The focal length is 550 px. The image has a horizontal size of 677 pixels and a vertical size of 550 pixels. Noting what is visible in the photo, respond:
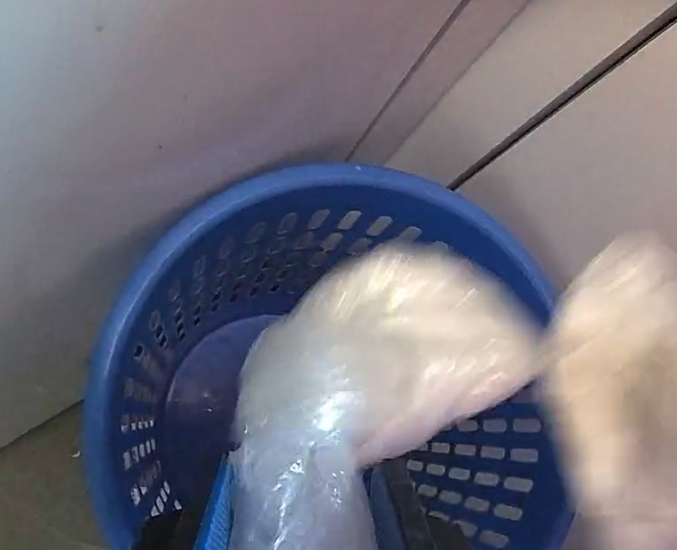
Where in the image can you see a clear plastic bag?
(342, 414)

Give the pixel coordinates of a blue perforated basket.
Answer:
(209, 272)

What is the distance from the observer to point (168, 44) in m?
0.11

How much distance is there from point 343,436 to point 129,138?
0.323 feet

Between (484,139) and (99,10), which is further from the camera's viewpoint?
(484,139)

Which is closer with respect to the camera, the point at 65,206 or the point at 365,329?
the point at 365,329

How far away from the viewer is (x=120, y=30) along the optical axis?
0.10 metres

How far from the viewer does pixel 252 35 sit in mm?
129

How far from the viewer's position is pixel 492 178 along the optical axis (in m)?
0.24

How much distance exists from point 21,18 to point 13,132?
0.116 feet

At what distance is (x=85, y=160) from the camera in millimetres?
136

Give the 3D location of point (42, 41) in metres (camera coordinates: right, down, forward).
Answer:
(-0.053, -0.045, 0.084)

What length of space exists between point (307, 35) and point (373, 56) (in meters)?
0.05

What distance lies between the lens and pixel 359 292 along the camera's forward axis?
0.12 metres

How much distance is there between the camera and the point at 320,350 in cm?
11.6

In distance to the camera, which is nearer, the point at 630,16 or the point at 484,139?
the point at 630,16

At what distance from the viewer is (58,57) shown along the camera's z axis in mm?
92

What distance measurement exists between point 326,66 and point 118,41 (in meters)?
0.09

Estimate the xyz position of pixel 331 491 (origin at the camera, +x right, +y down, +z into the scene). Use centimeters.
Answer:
(-0.1, 4.2, 10.0)
